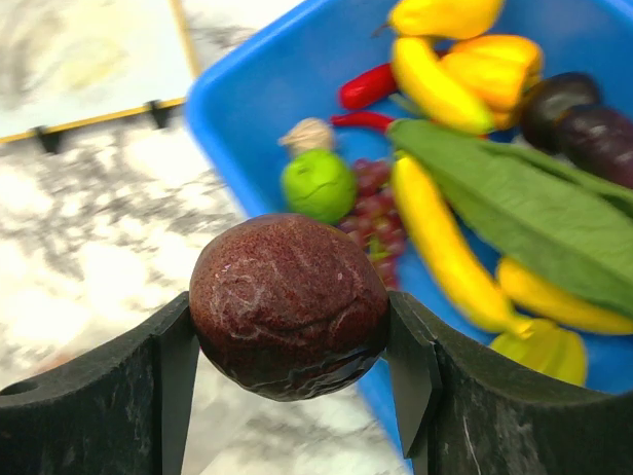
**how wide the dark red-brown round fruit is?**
0.054 metres or so.

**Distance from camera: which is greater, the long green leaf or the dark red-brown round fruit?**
the long green leaf

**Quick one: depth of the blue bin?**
Roughly 0.377 metres from the viewpoint.

